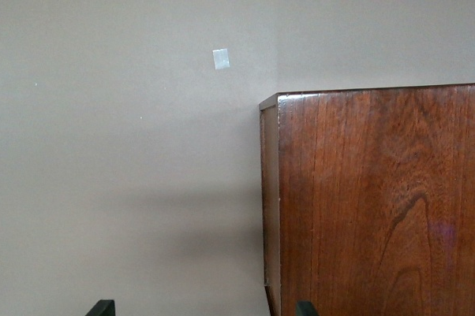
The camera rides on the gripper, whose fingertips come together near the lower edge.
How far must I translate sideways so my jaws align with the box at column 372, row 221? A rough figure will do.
right 7 inches
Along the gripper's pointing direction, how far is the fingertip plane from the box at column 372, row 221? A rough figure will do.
~7 inches
